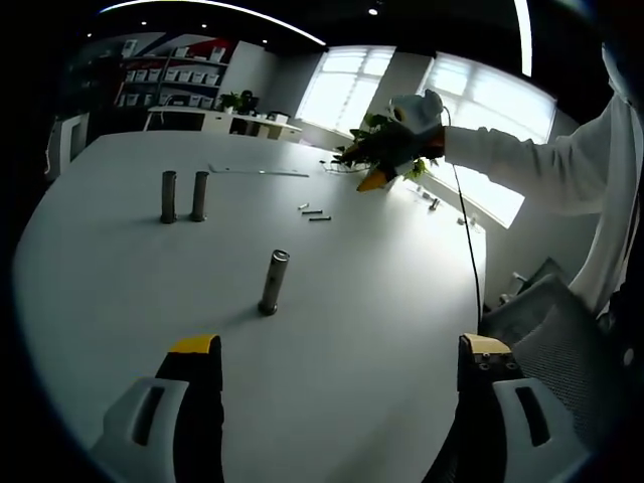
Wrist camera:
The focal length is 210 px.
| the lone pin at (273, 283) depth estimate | 0.163 metres |
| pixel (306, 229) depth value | 0.338 metres |
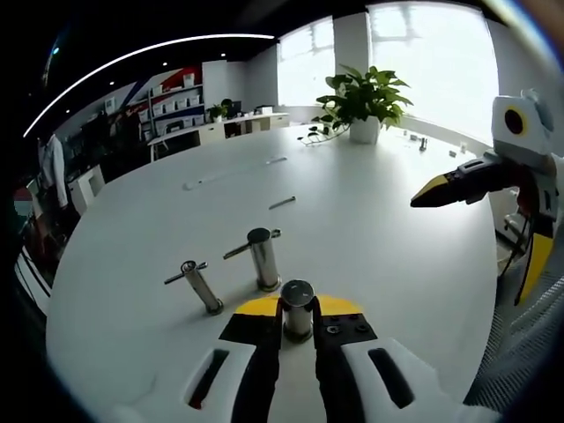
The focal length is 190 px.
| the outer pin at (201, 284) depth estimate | 0.128 metres |
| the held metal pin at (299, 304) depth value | 0.100 metres |
